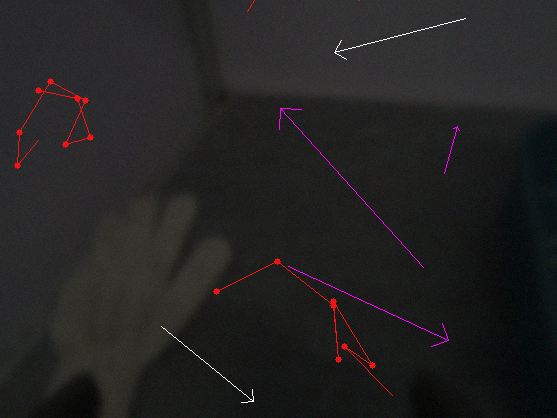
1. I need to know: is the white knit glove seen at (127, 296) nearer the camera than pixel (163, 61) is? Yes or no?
yes
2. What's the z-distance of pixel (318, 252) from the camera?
approximately 10.6 inches
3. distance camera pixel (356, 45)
approximately 16.8 inches
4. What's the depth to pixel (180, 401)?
approximately 7.7 inches
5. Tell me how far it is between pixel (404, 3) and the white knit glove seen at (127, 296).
approximately 16.4 inches
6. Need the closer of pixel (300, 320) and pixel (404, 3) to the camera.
pixel (300, 320)
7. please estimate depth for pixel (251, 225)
approximately 11.6 inches
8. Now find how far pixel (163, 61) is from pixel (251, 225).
approximately 10.5 inches
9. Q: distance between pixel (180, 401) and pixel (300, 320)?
approximately 3.7 inches
